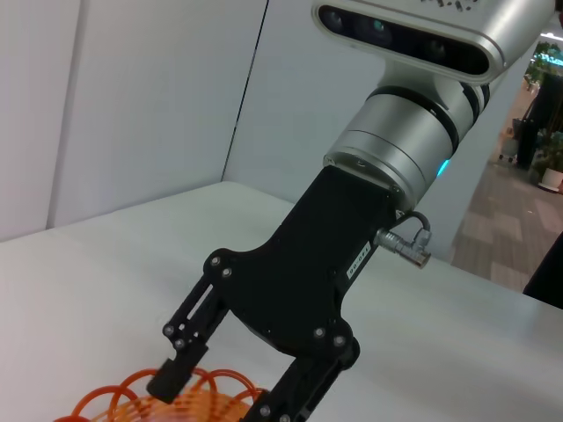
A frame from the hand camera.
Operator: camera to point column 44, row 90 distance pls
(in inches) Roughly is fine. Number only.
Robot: 18
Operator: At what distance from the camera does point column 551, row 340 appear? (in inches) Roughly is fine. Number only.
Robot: 24
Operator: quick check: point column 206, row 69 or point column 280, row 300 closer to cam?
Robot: point column 280, row 300
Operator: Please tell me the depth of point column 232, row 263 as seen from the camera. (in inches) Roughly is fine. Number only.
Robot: 9
